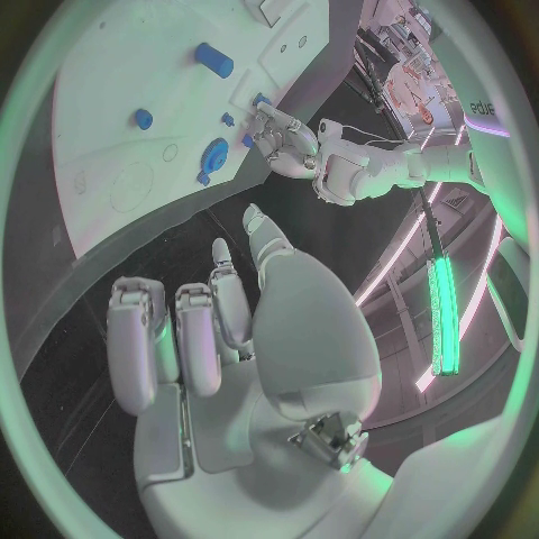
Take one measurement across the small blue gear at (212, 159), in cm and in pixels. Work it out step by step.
Real size: about 5.9 cm
Edge pixels: (206, 173), (223, 139)
Size in pixels = sqrt((223 - 206)^2 + (173 - 139)^2) = 38 px
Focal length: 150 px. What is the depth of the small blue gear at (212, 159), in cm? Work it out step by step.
Depth = focal length * real size / size in pixels = 150 * 5.9 / 38 = 23.3 cm
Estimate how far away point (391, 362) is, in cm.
192.1
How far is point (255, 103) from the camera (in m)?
0.209
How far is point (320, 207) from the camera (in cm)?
101.7
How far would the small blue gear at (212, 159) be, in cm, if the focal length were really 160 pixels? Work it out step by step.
Depth = focal length * real size / size in pixels = 160 * 5.9 / 38 = 24.8 cm
